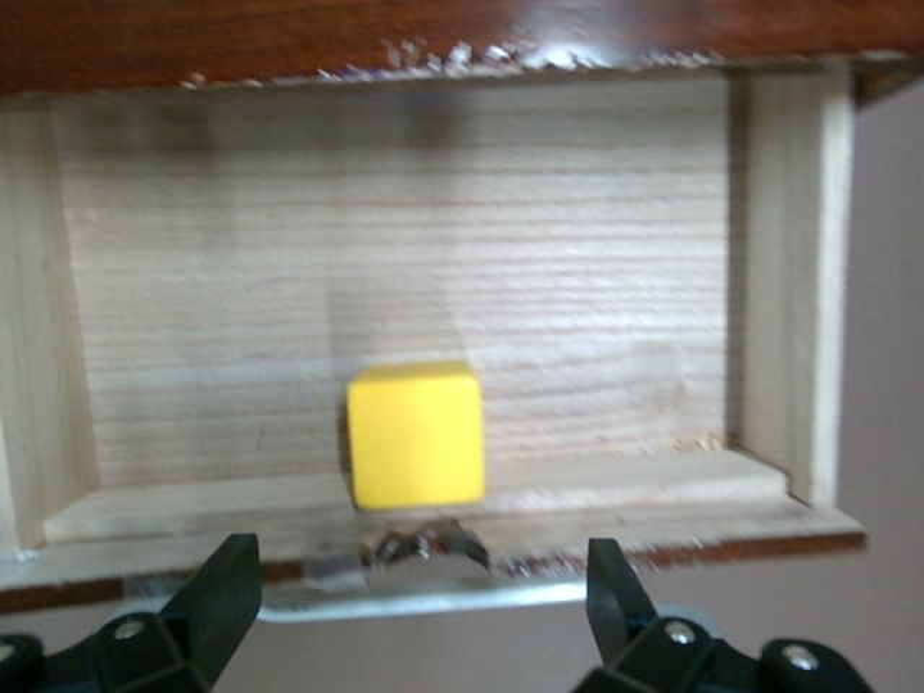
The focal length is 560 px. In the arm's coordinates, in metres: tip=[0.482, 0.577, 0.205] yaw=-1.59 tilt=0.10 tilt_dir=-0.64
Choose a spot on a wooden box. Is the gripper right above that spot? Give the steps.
Wooden box: pixel (624, 244)
Where the gripper would land: (428, 504)
Gap right in the image ≈ 0.089 m
Gap up in the image ≈ 0.102 m
Image right, in the arm's axes = (cos(yaw), sin(yaw)) = (cos(-1.59), sin(-1.59)) = (-0.019, -1.000)
Image up, in the arm's axes = (-sin(yaw), cos(yaw)) = (1.000, -0.019)
Move = gap right × image right + gap up × image up = 0.089 × (-0.019, -1.000) + 0.102 × (1.000, -0.019) = (0.100, -0.091) m
New position = tip + move = (0.482, 0.577) + (0.100, -0.091) = (0.582, 0.486) m
Length of the move = √(0.100² + (-0.091)²) = 0.135 m
Lined up (within 0.02 m)? 0.135 ≥ 0.02, so no
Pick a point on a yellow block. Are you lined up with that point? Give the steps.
Yellow block: pixel (415, 412)
Where the gripper would land: (428, 504)
Gap right in the image ≈ -0.005 m
Gap up in the image ≈ 0.035 m
Image right, in the arm's axes = (cos(yaw), sin(yaw)) = (cos(-1.59), sin(-1.59)) = (-0.019, -1.000)
Image up, in the arm's axes = (-sin(yaw), cos(yaw)) = (1.000, -0.019)
Move = gap right × image right + gap up × image up = -0.005 × (-0.019, -1.000) + 0.035 × (1.000, -0.019) = (0.035, 0.004) m
New position = tip + move = (0.482, 0.577) + (0.035, 0.004) = (0.517, 0.581) m
Length of the move = √(0.035² + 0.004²) = 0.035 m
Lined up (within 0.02 m)? 0.035 ≥ 0.02, so no
